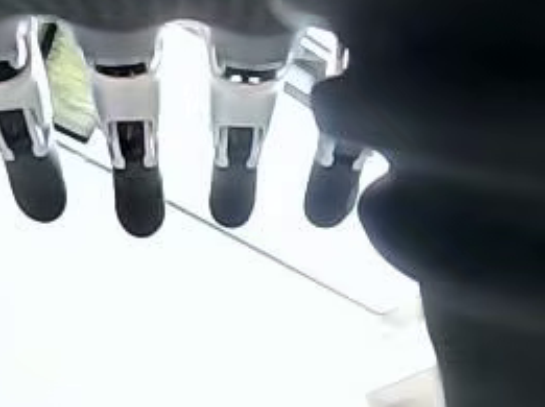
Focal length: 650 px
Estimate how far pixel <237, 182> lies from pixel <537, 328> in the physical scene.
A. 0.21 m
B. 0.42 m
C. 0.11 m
C
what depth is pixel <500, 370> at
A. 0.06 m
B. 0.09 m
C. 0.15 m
B
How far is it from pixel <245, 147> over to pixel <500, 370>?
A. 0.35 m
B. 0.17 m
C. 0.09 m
C
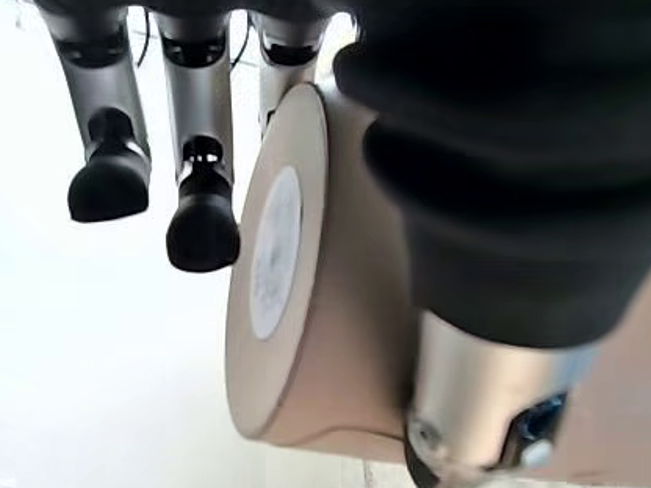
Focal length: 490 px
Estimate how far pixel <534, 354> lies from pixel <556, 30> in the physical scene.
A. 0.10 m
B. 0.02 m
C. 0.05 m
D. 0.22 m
C
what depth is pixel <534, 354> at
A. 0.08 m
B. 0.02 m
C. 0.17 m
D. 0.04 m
A
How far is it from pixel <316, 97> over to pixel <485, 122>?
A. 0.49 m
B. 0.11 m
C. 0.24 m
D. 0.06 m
D
